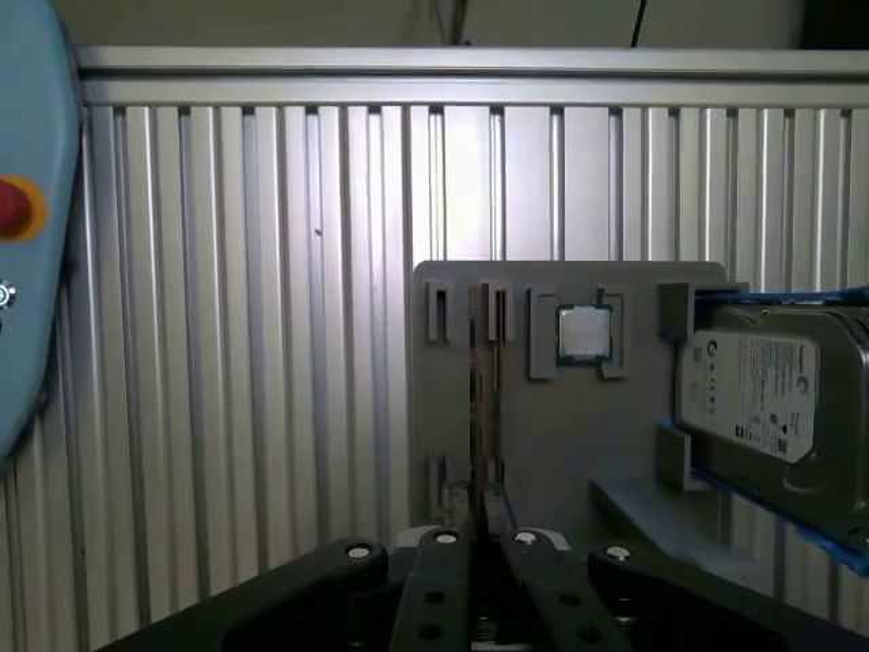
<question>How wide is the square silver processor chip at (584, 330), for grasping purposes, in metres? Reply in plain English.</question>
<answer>The width of the square silver processor chip at (584, 330) is 0.033 m.</answer>
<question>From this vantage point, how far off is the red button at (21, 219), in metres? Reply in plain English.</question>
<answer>The red button at (21, 219) is at a depth of 0.293 m.</answer>
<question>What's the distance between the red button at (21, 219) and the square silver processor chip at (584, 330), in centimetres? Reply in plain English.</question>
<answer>The direct distance between the red button at (21, 219) and the square silver processor chip at (584, 330) works out to 33.0 cm.</answer>
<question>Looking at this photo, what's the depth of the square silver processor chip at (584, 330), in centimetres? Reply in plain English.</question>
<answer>The distance between the lens and the square silver processor chip at (584, 330) is 33.4 cm.</answer>
